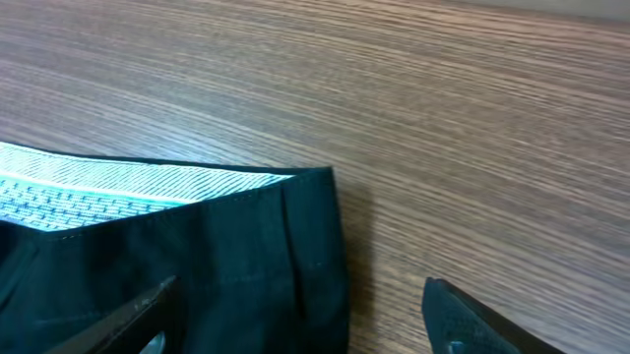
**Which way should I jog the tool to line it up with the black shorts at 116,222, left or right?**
left

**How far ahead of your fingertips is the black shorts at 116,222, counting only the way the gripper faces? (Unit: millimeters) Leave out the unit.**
65

